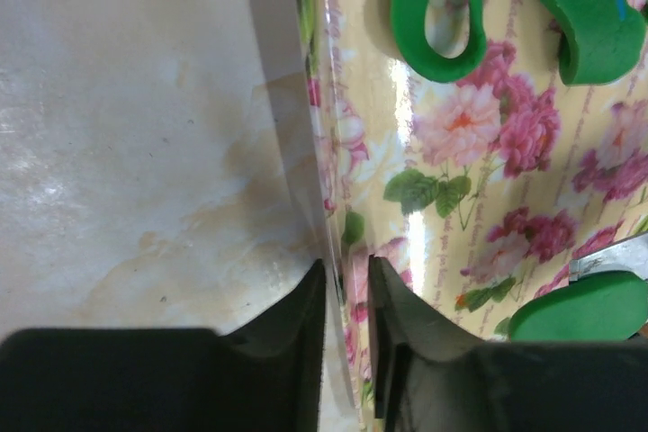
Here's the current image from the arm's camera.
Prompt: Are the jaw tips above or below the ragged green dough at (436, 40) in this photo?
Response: Below.

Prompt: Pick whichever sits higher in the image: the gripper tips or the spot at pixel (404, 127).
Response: The spot at pixel (404, 127).

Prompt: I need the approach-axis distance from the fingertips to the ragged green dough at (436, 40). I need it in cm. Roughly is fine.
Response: 3 cm.

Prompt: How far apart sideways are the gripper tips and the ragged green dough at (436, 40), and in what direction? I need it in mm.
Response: 24 mm to the right.

